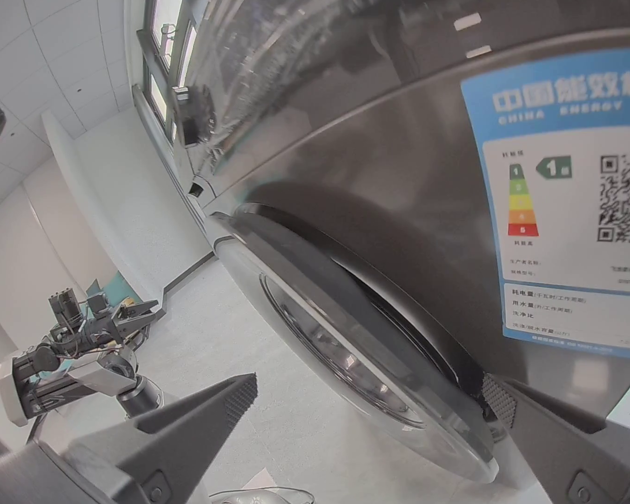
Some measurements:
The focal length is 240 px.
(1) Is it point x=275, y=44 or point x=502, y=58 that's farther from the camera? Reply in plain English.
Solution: Between point x=275, y=44 and point x=502, y=58, the more distant from the lens is point x=275, y=44.
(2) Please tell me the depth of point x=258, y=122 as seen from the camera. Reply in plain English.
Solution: The range from the camera to point x=258, y=122 is 12.4 centimetres.
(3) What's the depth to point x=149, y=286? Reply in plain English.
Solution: In this image, the depth of point x=149, y=286 is roughly 284.6 centimetres.
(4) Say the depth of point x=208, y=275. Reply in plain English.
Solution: In camera coordinates, point x=208, y=275 has a depth of 317.7 centimetres.
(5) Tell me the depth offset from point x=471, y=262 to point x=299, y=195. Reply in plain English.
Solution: Relative to the camera, point x=299, y=195 is deeper than point x=471, y=262 by 6.3 centimetres.
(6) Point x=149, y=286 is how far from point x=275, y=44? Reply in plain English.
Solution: Point x=275, y=44 and point x=149, y=286 sit about 351.6 centimetres from each other.
